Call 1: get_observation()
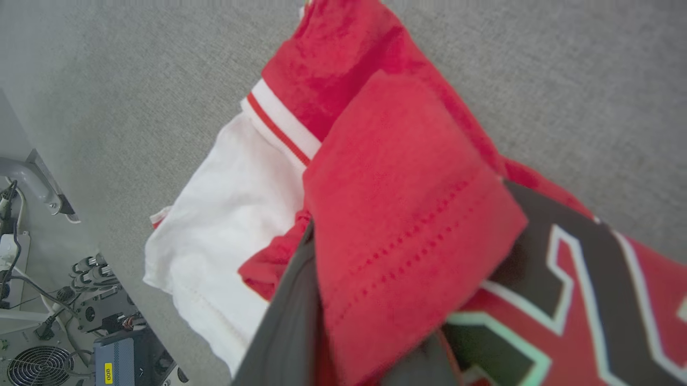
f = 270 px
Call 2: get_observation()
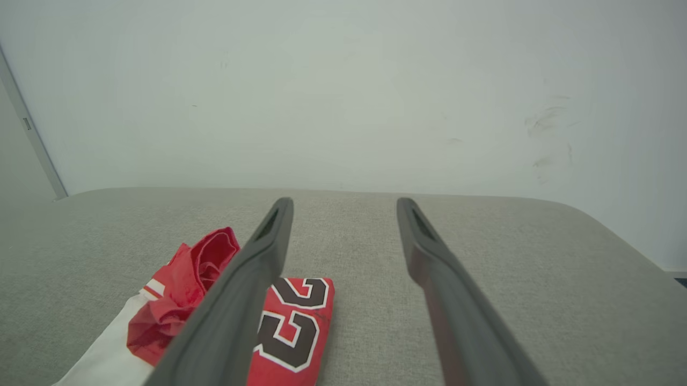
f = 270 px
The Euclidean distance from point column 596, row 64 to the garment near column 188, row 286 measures 78.7 centimetres.
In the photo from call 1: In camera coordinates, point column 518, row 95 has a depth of 11.0 centimetres.
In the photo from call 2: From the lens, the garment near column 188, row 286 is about 20.1 centimetres away.
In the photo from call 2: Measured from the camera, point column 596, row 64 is 51.4 centimetres away.
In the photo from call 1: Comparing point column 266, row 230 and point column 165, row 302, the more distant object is point column 165, row 302.
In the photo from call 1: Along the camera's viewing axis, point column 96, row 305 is 41.3 centimetres out.
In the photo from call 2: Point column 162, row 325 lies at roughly 19.0 centimetres from the camera.
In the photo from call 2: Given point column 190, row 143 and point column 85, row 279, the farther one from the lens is point column 190, row 143.
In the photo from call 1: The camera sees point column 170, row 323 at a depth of 16.1 centimetres.
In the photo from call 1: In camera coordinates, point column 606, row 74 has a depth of 10.3 centimetres.
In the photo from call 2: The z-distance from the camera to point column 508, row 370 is 5.2 centimetres.
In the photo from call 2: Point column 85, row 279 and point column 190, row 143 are 50.0 centimetres apart.
